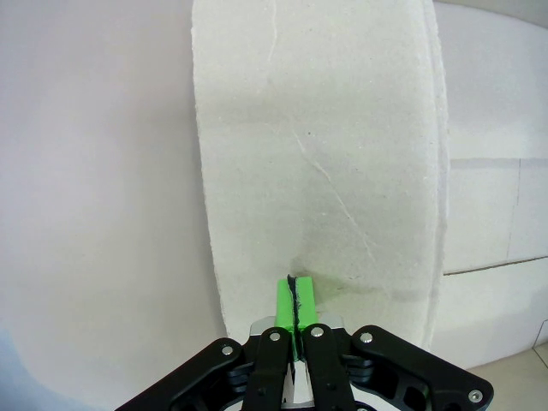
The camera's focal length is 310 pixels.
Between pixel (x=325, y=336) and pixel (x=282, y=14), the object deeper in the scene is pixel (x=282, y=14).
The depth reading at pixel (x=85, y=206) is nine inches.
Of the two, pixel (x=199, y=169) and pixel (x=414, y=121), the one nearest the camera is pixel (x=414, y=121).
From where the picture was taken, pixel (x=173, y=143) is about eight inches away.
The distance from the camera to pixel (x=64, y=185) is nine inches.
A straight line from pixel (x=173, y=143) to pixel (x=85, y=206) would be four inches long.
